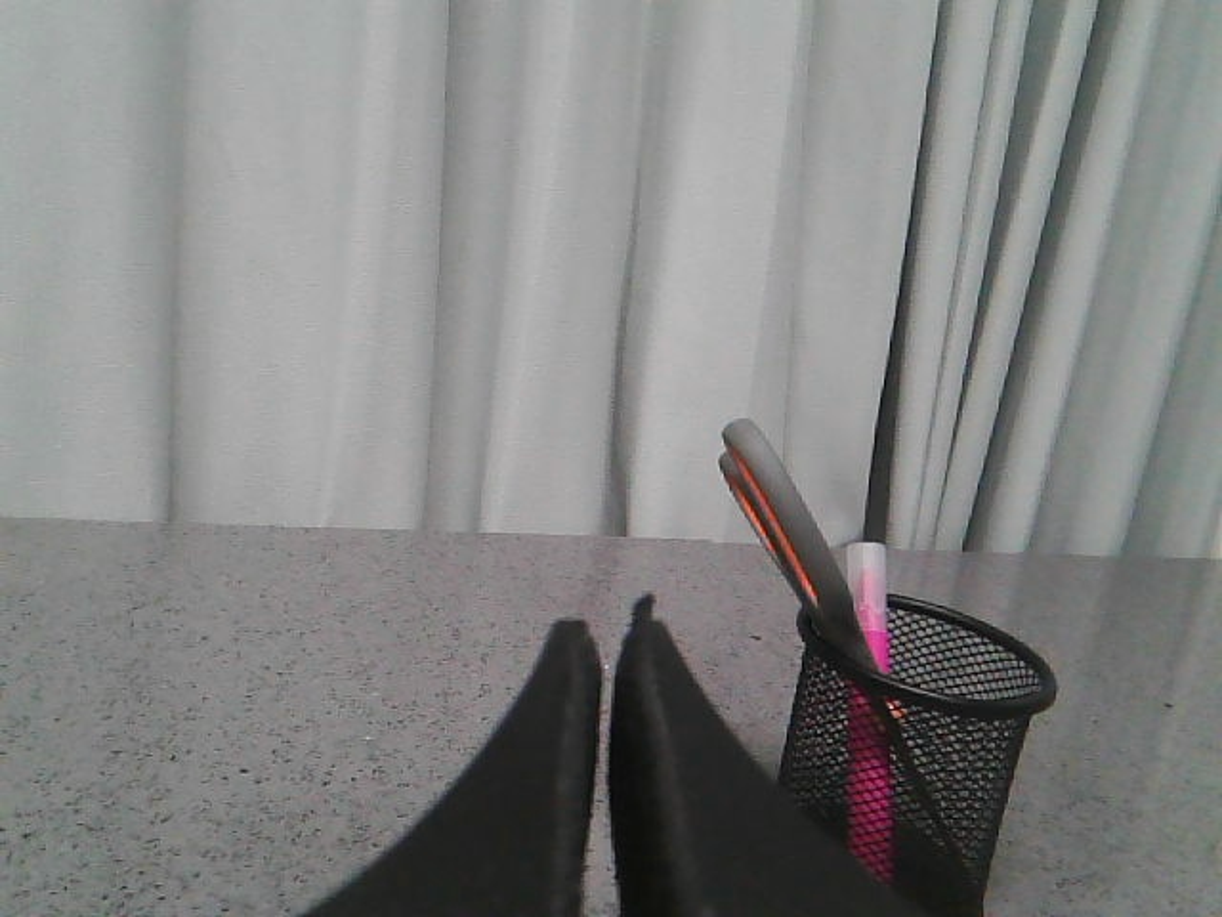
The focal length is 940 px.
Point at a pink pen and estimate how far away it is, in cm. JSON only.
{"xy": [871, 822], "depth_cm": 31.7}
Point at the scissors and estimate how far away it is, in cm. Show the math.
Location: (770, 501)
Endpoints: (725, 426), (871, 670)
Size in the image = √((871 − 725)² + (670 − 426)²) = 284 px
Actual size ≈ 9.5 cm
Distance = focal length × actual size / size in the image = 940 × 9.5 / 284 = 31.4 cm
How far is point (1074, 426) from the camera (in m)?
0.858
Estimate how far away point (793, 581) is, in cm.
31.7
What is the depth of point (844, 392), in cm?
77.8
